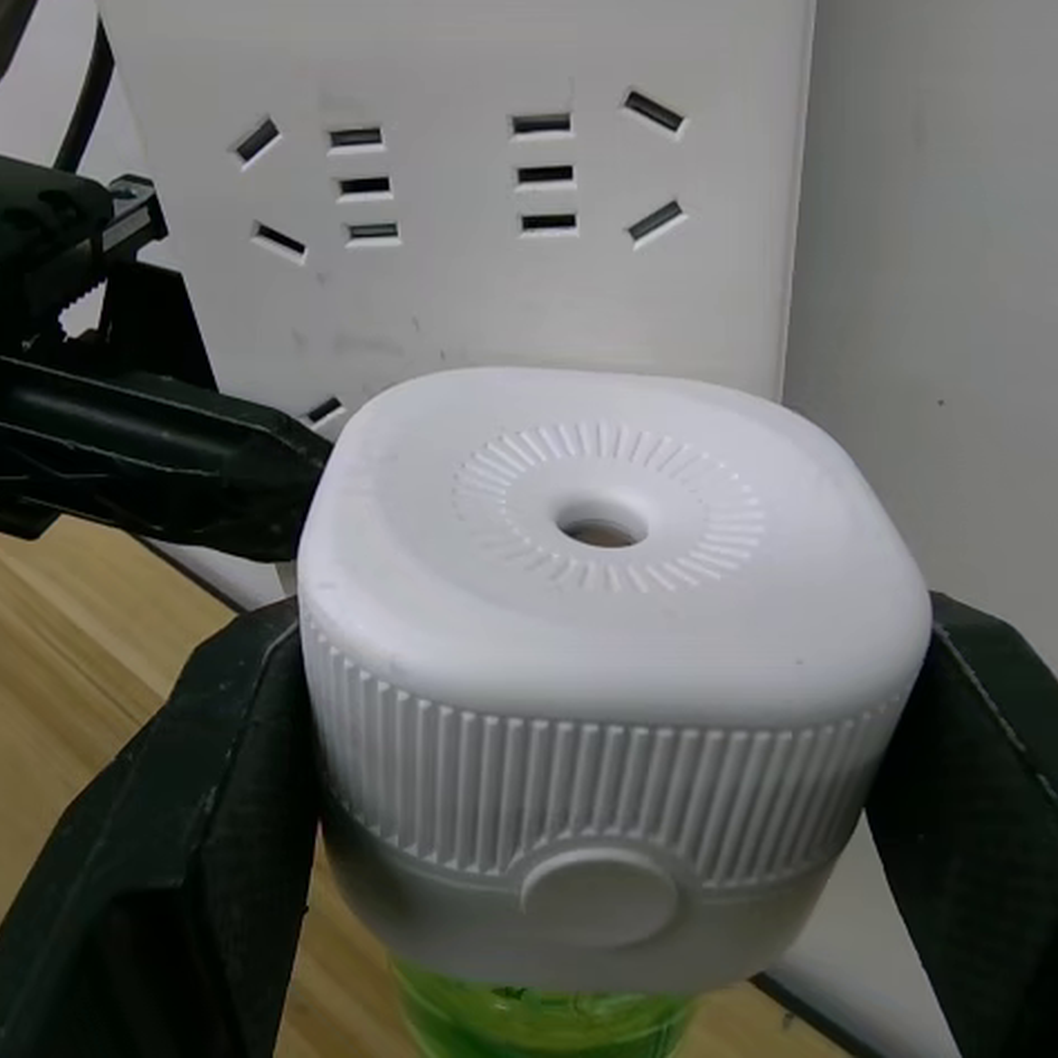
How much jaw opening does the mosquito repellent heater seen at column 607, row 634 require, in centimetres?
~5.1 centimetres
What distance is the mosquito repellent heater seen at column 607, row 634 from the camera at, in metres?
~0.068 metres
